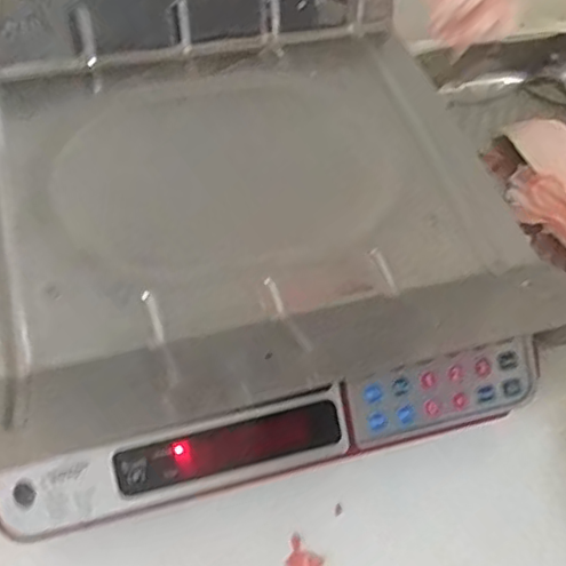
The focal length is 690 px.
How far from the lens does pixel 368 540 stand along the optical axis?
0.428 meters

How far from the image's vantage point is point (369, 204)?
457mm

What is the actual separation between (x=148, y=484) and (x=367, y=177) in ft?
0.799

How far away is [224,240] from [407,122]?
171 millimetres

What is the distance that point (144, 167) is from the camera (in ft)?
1.496

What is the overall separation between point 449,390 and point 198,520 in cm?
17.9

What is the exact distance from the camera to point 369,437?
1.412ft

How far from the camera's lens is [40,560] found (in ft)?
1.295

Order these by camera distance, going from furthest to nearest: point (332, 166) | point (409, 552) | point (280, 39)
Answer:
point (280, 39) > point (332, 166) > point (409, 552)

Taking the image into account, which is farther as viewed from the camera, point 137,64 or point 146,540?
point 137,64

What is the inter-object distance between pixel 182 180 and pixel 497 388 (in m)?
0.248

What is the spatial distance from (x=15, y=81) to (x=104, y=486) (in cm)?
29.3

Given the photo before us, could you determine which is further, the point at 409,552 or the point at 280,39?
the point at 280,39

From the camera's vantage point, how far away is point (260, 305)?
0.401 metres

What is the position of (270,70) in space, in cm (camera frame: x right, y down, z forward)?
(-1.0, -16.2, 53.1)

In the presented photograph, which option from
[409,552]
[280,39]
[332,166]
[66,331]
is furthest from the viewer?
[280,39]

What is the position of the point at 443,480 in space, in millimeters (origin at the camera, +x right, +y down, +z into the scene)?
(104, 129, 445)

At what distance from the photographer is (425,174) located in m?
0.473

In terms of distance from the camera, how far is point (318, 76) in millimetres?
531

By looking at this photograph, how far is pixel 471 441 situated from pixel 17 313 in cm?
30.0

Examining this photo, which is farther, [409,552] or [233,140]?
[233,140]

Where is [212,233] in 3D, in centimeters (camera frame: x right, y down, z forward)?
(-4.4, -3.1, 43.0)

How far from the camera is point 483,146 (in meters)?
0.648
